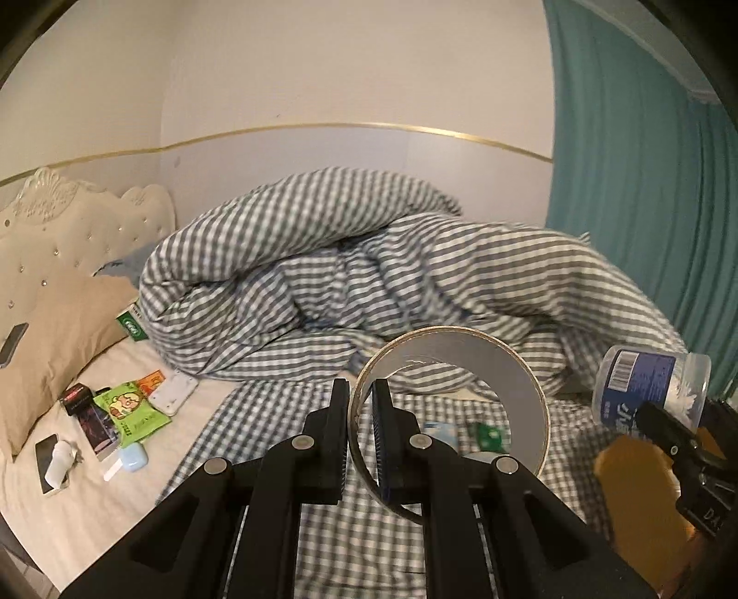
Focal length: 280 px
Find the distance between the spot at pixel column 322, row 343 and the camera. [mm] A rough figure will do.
511 mm.
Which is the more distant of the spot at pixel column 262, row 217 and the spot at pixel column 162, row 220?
The spot at pixel column 162, row 220.
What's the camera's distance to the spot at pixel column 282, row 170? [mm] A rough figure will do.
1175 mm.
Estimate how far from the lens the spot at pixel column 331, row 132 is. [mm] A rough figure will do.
1077 mm.
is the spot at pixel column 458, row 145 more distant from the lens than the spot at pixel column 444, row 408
Yes.
